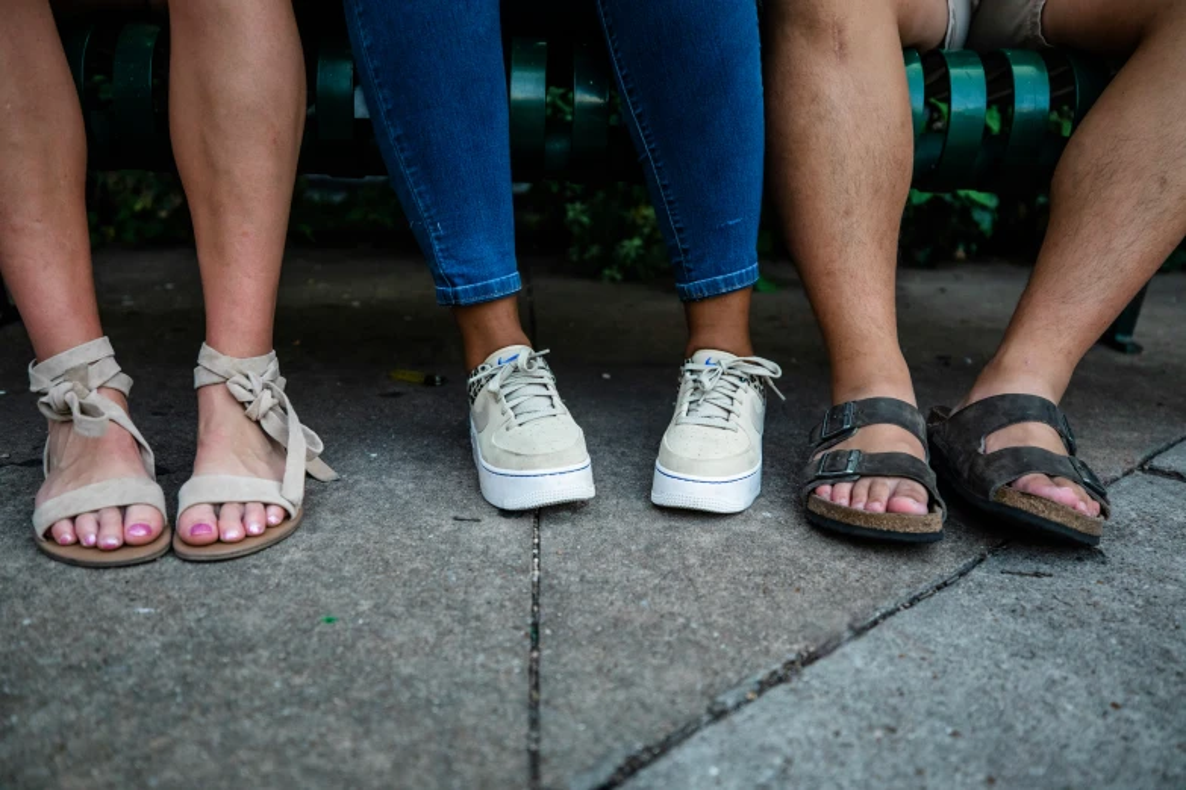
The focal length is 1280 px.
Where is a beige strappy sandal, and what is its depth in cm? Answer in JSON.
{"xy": [93, 419], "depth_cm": 101.2}
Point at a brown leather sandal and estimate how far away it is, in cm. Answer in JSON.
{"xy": [1014, 465], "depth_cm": 104.8}
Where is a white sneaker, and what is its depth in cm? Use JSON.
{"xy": [524, 435], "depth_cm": 107.3}
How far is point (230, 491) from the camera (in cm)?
100.7
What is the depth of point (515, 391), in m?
1.11
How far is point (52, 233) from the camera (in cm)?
106.4
